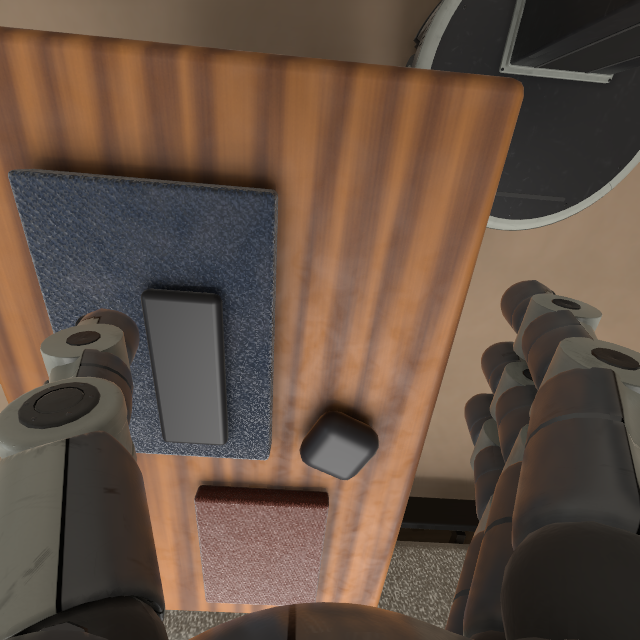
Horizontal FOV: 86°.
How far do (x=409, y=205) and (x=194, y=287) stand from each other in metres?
0.234

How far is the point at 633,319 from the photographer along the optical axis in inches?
50.18

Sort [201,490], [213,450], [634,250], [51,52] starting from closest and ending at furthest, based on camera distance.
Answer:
[51,52] → [213,450] → [201,490] → [634,250]

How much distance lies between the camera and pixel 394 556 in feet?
4.367

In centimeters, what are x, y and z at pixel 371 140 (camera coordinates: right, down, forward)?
(4.8, -16.9, 32.0)

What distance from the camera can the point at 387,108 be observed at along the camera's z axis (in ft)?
1.012

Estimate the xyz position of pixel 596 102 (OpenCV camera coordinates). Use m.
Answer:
(0.615, -0.484, 0.755)

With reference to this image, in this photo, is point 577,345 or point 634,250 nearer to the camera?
point 577,345

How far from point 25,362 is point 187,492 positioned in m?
0.289

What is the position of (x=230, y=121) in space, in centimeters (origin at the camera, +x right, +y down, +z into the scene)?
(-8.2, -18.3, 31.3)

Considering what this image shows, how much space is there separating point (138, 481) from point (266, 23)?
1.166m

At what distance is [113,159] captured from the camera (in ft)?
1.071

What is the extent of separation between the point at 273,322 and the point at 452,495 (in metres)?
1.731

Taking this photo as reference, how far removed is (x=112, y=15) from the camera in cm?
89.3

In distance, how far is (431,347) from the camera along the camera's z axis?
0.416 m

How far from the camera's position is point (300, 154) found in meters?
0.325

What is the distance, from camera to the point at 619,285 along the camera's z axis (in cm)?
121.7

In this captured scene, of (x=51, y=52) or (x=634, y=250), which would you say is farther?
(x=634, y=250)

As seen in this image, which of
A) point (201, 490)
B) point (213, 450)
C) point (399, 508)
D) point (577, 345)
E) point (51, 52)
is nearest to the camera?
point (577, 345)

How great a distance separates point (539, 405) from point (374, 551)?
2.116ft

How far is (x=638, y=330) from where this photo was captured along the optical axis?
1.295m

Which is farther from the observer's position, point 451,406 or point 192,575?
point 451,406

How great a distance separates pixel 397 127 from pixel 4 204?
398 mm
